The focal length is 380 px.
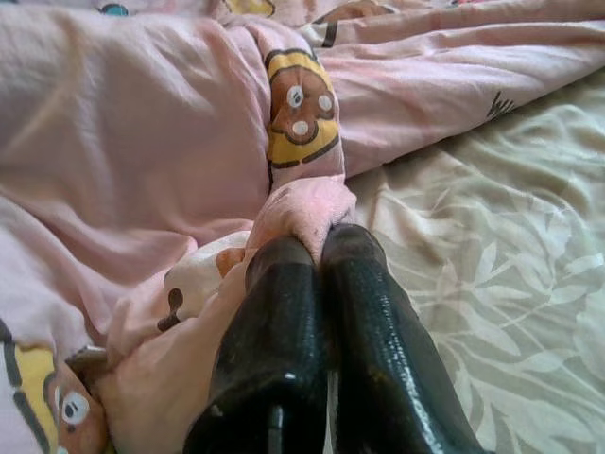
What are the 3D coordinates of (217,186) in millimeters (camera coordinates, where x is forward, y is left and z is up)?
(225, 48, 23)

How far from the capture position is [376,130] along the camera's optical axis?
10.64 inches

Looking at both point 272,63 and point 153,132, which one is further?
point 272,63

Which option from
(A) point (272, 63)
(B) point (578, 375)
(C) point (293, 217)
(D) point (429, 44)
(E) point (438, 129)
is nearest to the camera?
(C) point (293, 217)

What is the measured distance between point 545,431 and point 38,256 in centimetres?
24.7

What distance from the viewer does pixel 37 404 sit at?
0.435 feet

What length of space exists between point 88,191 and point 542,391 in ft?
0.827

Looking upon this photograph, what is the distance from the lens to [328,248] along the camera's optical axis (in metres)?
0.081

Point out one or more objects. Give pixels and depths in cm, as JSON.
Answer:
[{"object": "white sheet", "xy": [492, 285], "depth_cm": 22.3}]

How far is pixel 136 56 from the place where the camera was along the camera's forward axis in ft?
0.632

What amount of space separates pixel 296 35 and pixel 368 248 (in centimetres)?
22.6

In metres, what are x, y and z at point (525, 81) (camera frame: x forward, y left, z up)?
(0.323, -0.197, 0.124)

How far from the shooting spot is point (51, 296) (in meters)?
0.166

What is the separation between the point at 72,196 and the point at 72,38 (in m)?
0.077

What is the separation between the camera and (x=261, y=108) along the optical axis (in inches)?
8.75

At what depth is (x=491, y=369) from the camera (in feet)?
0.624

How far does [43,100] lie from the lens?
0.592 ft

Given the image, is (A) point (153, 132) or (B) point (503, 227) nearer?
(A) point (153, 132)
